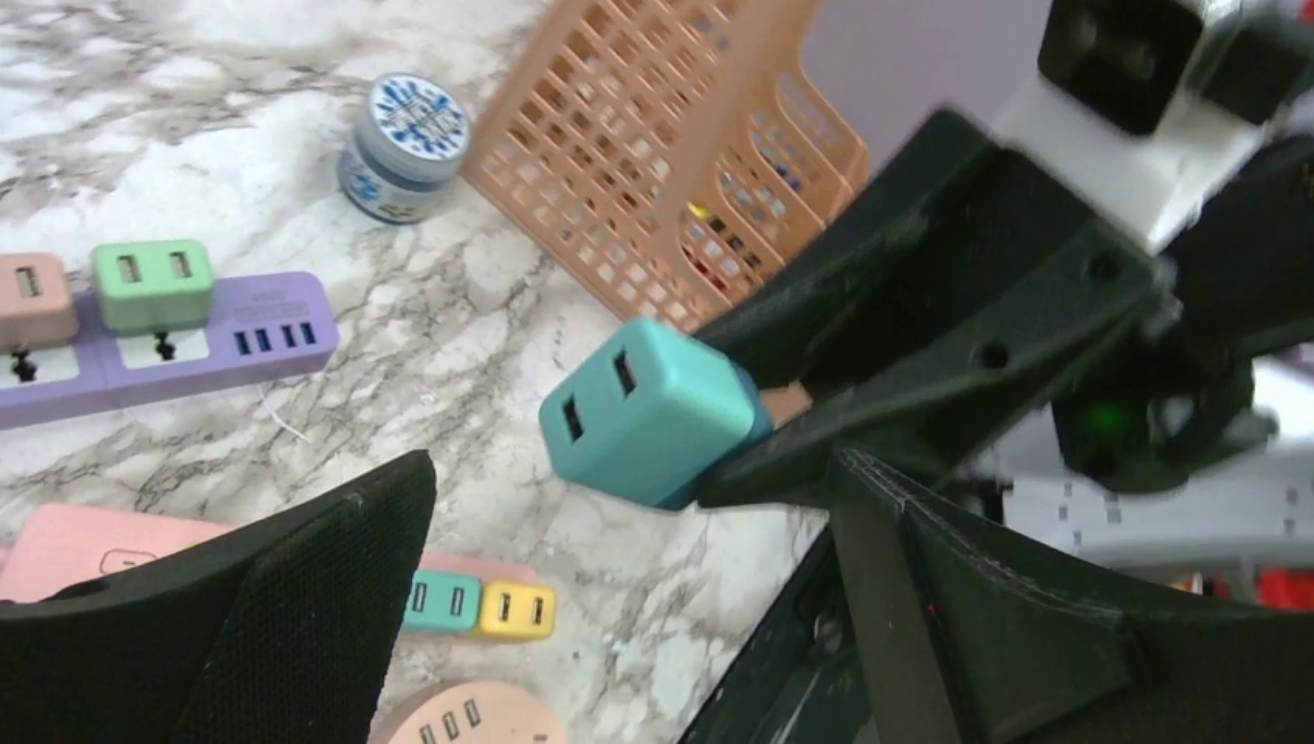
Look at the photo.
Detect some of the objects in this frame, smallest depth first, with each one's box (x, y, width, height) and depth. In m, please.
1. green block: [91, 240, 124, 96], 0.278 m
2. yellow block: [468, 581, 88, 62], 0.328 m
3. purple power strip: [0, 271, 339, 160], 0.345 m
4. small jar: [338, 73, 133, 152], 0.390 m
5. beige plastic basket: [465, 0, 403, 332], 0.409 m

